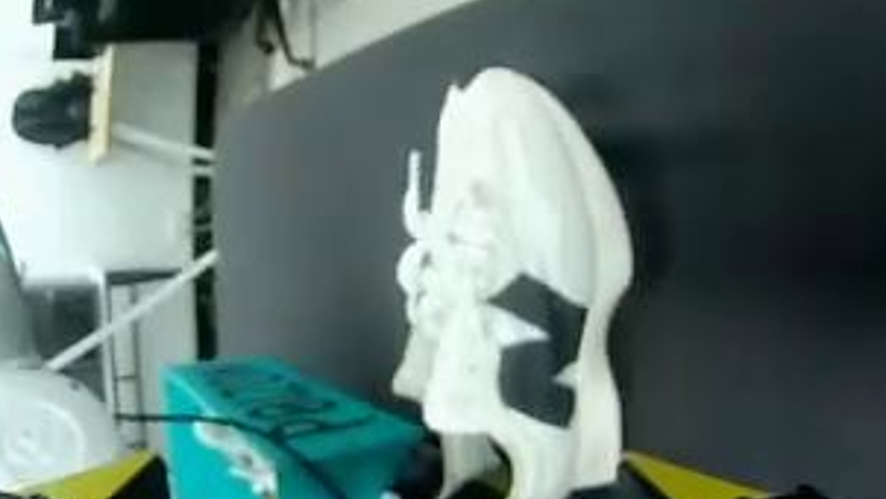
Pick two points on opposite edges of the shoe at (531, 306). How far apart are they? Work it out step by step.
Physical span ≈ 12.1 cm
Endpoints: (409, 306), (614, 306)
Span in pixels = 614 - 409 = 205 px
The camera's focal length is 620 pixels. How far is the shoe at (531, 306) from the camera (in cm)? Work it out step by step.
Distance from the camera = focal length × physical span / span in pixels = 620 × 12.1 / 205 = 36.6 cm
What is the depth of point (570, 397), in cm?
35.4
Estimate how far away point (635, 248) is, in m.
0.383
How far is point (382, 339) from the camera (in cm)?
62.9
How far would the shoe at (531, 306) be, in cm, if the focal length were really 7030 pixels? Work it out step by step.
Distance from the camera = focal length × physical span / span in pixels = 7030 × 12.1 / 205 = 414.9 cm
